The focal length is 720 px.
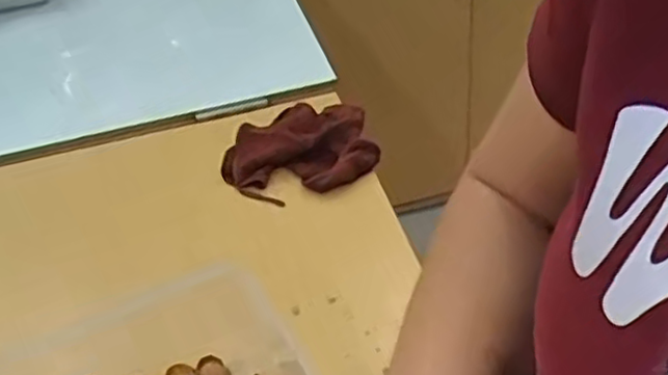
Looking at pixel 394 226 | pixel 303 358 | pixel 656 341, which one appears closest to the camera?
pixel 656 341

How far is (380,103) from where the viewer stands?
60.51 inches

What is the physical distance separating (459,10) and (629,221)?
4.493 feet

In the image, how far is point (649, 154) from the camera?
0.195 m

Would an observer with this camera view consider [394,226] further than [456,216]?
Yes

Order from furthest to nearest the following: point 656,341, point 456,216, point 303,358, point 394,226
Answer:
point 394,226 > point 303,358 > point 456,216 > point 656,341

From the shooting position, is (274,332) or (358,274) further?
(358,274)

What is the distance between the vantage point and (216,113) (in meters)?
0.837

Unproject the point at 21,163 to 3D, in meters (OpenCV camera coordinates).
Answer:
(-0.343, -0.026, 0.801)

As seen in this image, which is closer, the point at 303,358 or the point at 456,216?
the point at 456,216

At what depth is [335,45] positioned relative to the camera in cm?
145.6

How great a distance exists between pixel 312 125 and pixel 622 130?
0.561 m

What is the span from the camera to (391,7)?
145.3cm

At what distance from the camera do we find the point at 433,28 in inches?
59.03

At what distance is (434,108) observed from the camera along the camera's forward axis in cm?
158.9

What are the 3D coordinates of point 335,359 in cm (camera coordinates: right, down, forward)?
(0.1, 13.5, 55.8)

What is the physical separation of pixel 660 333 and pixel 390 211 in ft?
1.857

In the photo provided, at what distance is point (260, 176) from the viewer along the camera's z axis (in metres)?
0.727

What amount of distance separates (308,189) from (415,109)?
0.896m

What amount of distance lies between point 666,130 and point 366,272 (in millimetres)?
578

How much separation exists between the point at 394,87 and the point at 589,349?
4.413 ft

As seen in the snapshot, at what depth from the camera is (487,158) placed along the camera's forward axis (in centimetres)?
37.8

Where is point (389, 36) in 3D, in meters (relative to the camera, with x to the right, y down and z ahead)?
(0.112, -0.303, 1.485)
